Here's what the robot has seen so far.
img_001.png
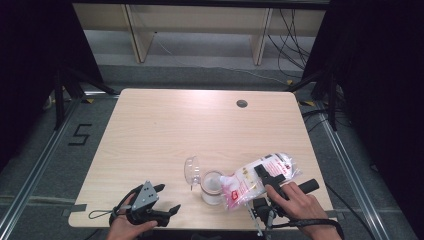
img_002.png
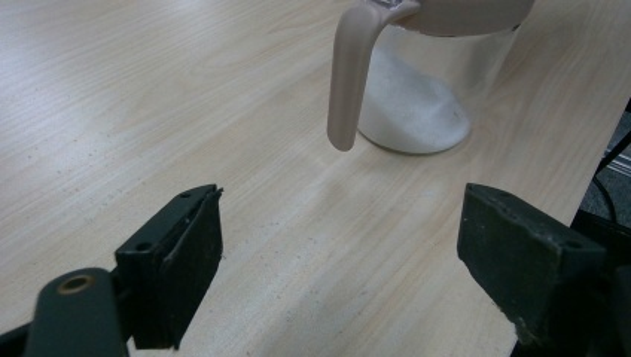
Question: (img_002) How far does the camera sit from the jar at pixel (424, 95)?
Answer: 16.5cm

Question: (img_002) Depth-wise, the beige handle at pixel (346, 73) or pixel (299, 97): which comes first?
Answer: the beige handle at pixel (346, 73)

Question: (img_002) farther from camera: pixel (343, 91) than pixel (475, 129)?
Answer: no

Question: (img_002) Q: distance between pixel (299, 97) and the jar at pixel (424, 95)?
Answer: 9.4cm

